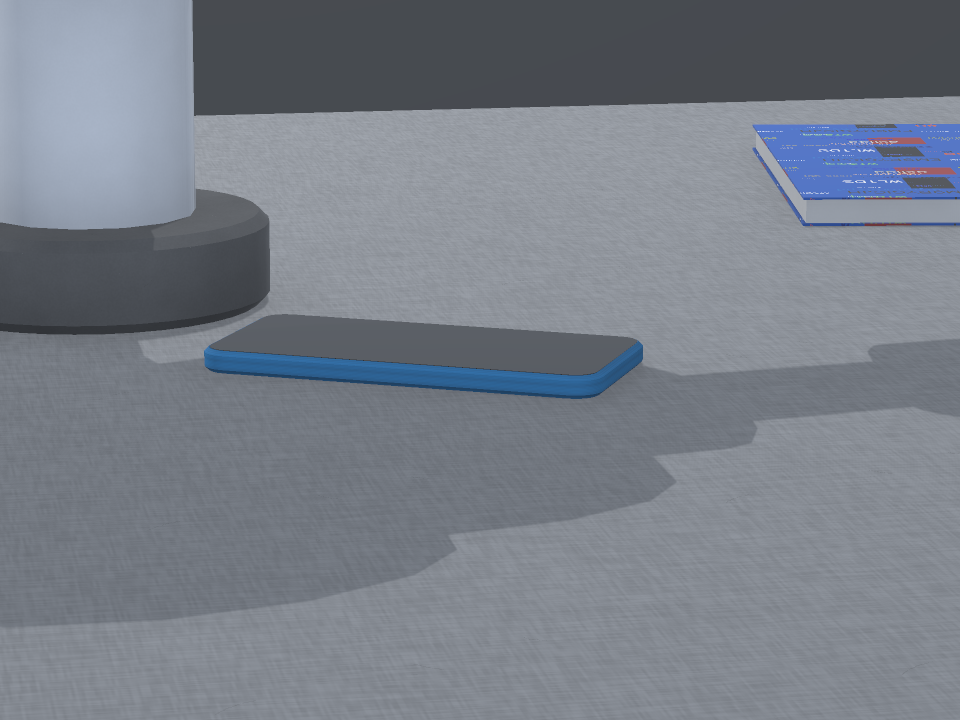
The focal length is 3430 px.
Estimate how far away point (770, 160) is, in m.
1.633
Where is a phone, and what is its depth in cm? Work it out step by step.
Position in the image: (426, 356)
Edge pixels: (215, 342), (631, 369)
Size in the image = sqrt((631 - 215)**2 + (369 - 342)**2) = 417 px
Actual size ~ 14.8 cm
Depth = focal length * actual size / size in the image = 3430 * 14.8 / 417 = 121.7 cm
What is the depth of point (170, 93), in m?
1.288
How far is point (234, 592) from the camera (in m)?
0.931
